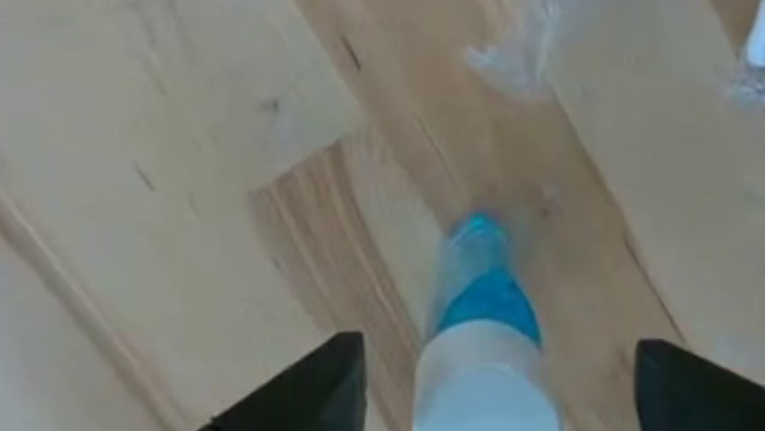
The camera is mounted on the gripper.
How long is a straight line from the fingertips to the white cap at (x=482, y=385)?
It's 0.6 cm.
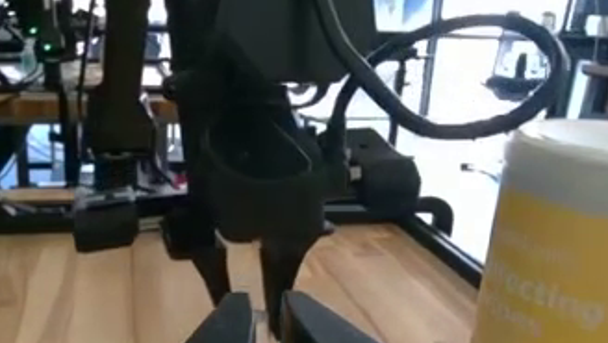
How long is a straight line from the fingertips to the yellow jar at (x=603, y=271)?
It's 23.1 cm.
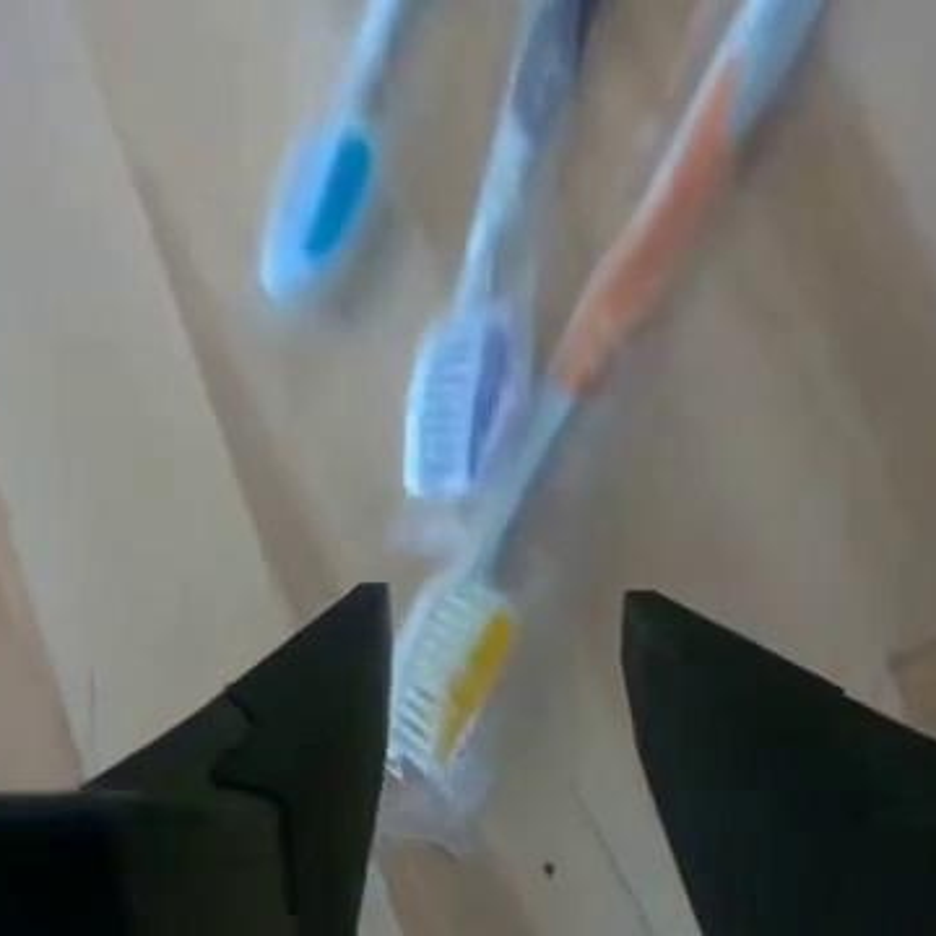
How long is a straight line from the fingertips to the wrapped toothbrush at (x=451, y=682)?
It's 5.2 cm.
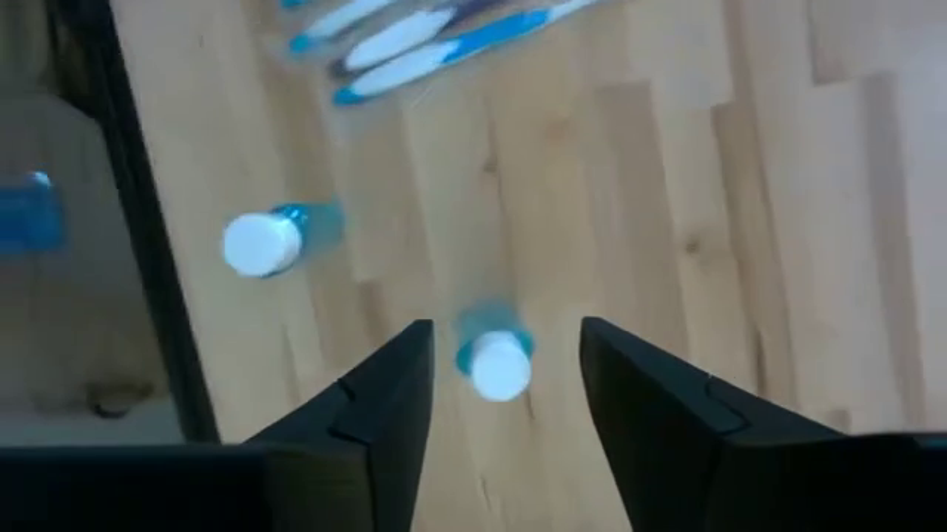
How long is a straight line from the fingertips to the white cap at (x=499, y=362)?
It's 7.6 cm.
